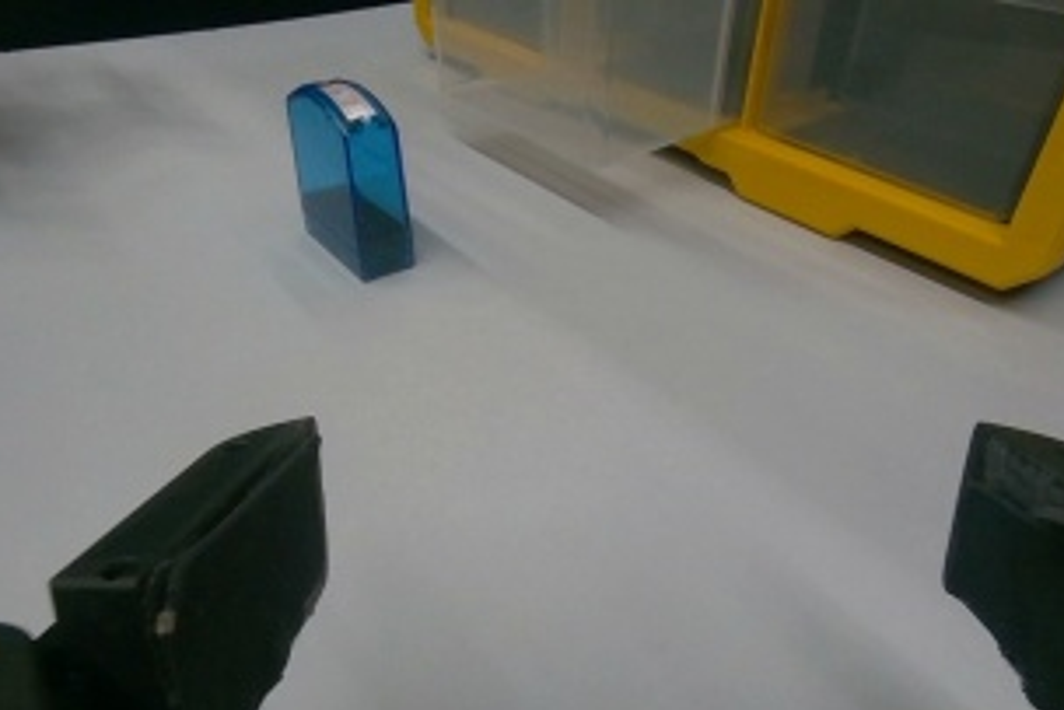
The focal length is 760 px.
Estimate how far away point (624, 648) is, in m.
0.159
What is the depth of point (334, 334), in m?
0.246
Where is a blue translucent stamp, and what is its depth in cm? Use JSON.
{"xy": [344, 138], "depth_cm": 24.3}
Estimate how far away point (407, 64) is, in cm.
47.1
